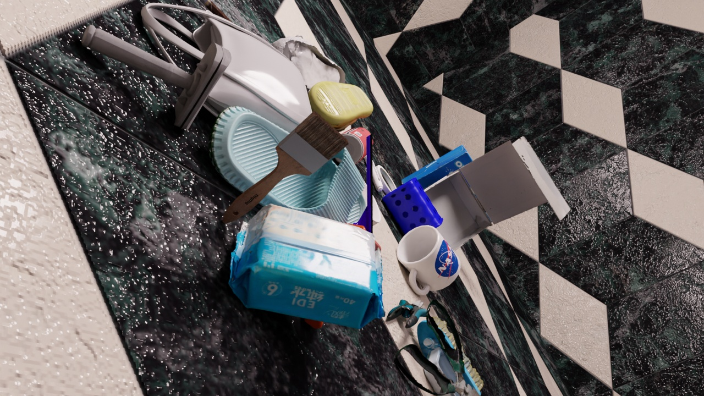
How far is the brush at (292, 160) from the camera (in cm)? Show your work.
Edge pixels: (224, 223), (331, 127)
Physical size across the view: about 13.2 cm
Size in pixels = sqrt((331 - 224)^2 + (223 - 127)^2) = 144 px
Focal length: about 500 px
Distance from the camera = focal length * physical size / size in pixels = 500 * 13.2 / 144 = 45.8 cm
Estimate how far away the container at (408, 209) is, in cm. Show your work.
Edge pixels: (407, 181), (436, 227)
Physical size across the view: about 12.0 cm
Size in pixels = sqrt((436 - 407)^2 + (227 - 181)^2) = 54 px
Distance from the camera = focal length * physical size / size in pixels = 500 * 12.0 / 54 = 111.1 cm
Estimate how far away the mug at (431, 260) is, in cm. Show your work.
Edge pixels: (413, 228), (441, 289)
Physical size across the view: about 12.8 cm
Size in pixels = sqrt((441 - 413)^2 + (289 - 228)^2) = 67 px
Distance from the camera = focal length * physical size / size in pixels = 500 * 12.8 / 67 = 95.5 cm
